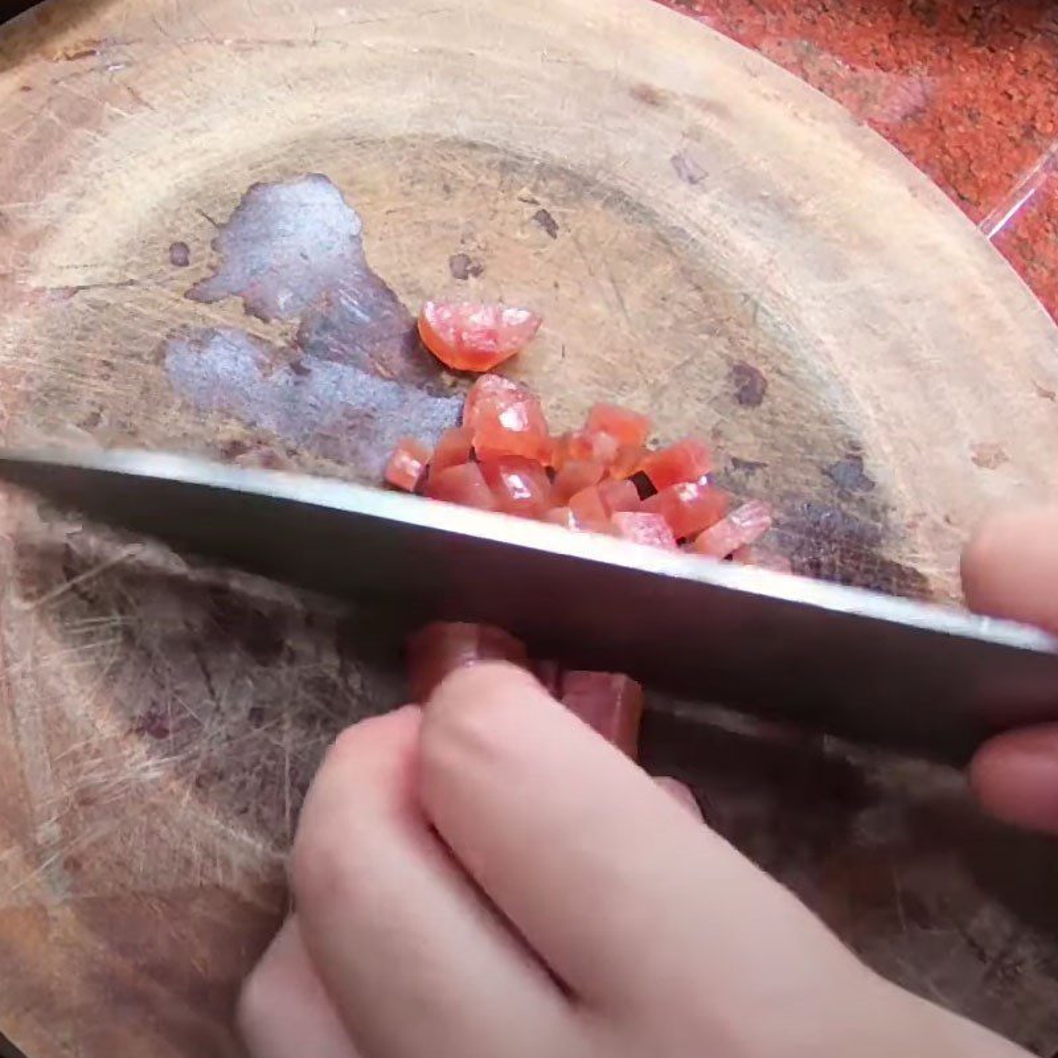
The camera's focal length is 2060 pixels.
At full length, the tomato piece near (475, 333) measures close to 0.021 meters.
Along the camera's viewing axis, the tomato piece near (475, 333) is 0.370 meters out.
